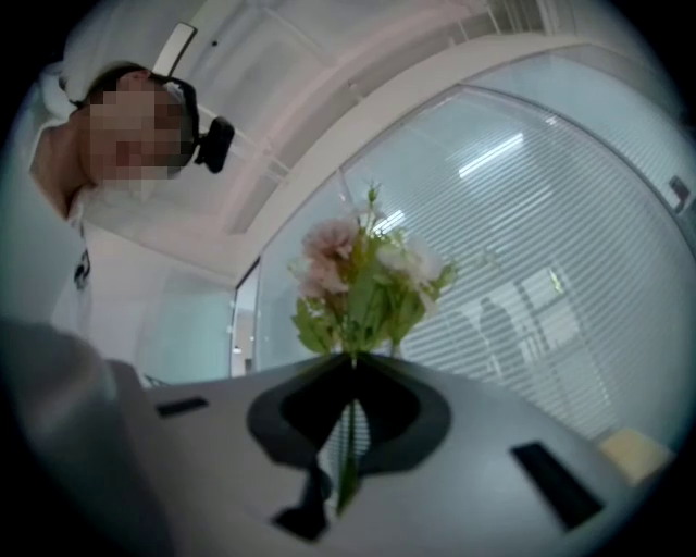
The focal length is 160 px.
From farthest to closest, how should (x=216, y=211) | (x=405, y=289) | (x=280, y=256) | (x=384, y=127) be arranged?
(x=216, y=211) > (x=280, y=256) > (x=384, y=127) > (x=405, y=289)

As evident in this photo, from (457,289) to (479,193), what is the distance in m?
0.346

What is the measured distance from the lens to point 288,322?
0.884m

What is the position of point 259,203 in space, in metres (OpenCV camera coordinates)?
(-1.382, -1.044, 2.114)

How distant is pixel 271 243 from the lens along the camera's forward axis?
4.759 ft

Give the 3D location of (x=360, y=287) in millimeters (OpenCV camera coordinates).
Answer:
(6, 10, 122)

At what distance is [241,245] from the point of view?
2310 mm

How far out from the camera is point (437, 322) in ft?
1.377

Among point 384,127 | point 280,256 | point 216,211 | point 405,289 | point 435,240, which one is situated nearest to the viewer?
point 405,289

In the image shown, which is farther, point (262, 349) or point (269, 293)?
point (269, 293)

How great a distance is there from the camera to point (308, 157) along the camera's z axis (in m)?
1.628

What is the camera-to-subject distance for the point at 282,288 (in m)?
1.041

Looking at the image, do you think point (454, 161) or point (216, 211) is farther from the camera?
point (216, 211)

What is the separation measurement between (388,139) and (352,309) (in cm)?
116.5

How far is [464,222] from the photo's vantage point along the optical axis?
45.0cm

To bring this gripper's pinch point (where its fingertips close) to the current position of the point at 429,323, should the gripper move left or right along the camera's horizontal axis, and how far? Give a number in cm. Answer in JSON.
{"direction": "right", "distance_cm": 22.4}

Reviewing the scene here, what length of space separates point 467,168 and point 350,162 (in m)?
0.802

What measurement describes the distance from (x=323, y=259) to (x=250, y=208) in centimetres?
268.9

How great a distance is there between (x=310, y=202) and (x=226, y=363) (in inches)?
75.86

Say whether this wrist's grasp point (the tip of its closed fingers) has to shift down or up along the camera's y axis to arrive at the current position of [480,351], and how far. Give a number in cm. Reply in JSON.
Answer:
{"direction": "down", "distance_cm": 14.0}

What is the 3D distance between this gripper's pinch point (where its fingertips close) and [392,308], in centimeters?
4.8

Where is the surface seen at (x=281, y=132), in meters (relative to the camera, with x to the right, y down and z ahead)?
(-0.832, -1.650, 1.448)

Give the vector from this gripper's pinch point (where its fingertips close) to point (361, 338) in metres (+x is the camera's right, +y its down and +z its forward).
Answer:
(0.014, -0.004, 0.014)

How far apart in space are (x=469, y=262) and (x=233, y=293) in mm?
2439

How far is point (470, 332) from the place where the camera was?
1.172 ft

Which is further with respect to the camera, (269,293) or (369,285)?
(269,293)

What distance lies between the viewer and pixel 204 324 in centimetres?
147.5
